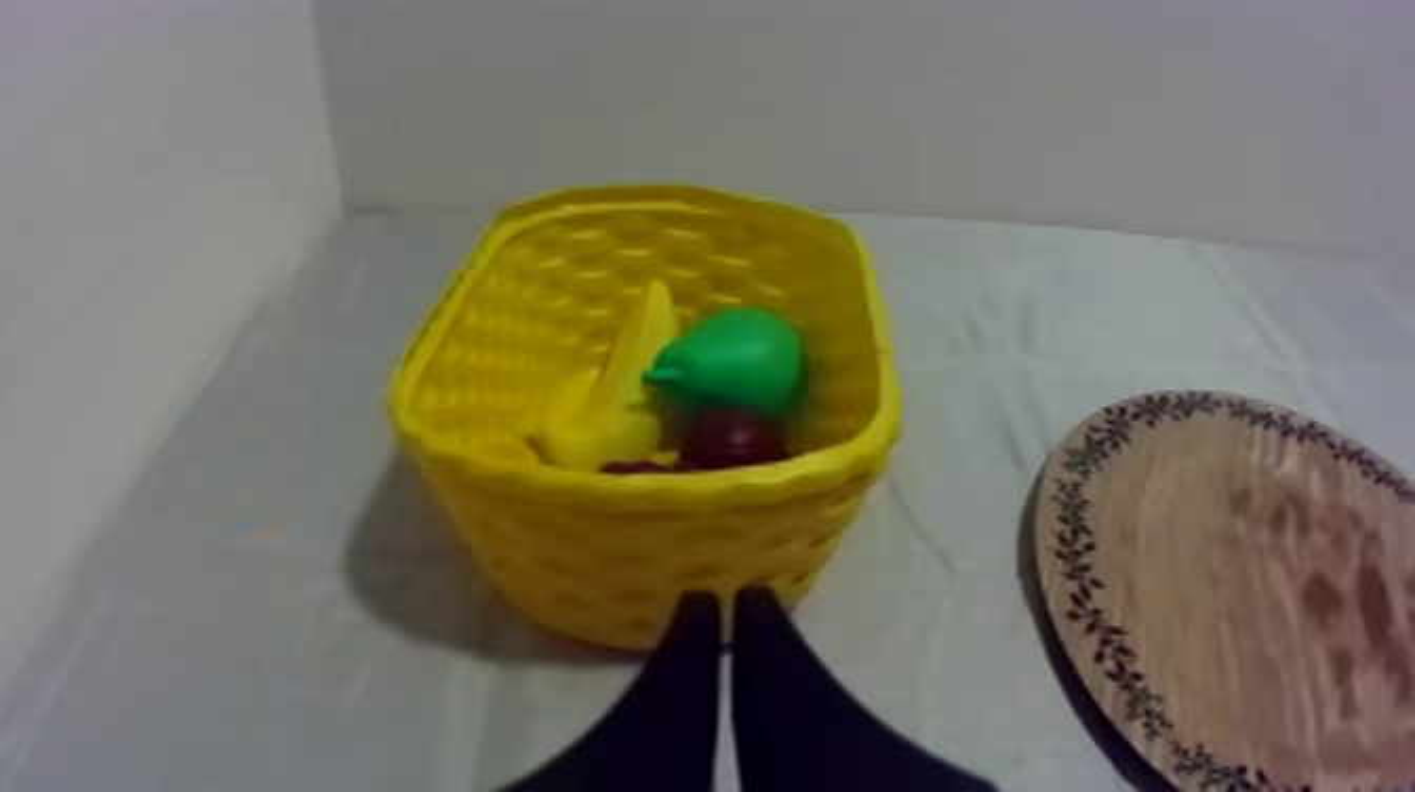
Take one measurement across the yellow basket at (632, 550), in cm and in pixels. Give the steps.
Actual size ~ 18.0 cm
Opposite edges: (419, 470), (891, 341)
Size in pixels = sqrt((891 - 419)**2 + (470 - 341)**2) = 489 px
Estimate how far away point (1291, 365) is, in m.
0.466
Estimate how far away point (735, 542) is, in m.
0.260
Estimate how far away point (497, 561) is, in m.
0.281
